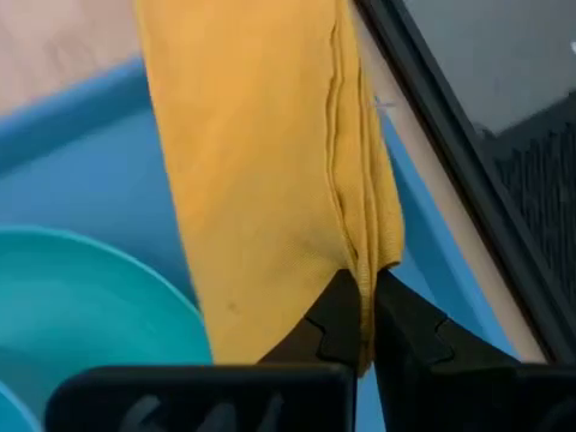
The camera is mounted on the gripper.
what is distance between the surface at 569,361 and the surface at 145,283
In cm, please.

I get 23.5 centimeters.

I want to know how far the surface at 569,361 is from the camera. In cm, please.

Around 20.1 centimeters.

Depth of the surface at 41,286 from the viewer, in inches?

The camera is 8.6 inches from the surface at 41,286.

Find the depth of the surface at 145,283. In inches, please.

I'd say 8.0 inches.

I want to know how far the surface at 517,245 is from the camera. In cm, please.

About 21.1 centimeters.

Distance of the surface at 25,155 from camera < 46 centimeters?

yes

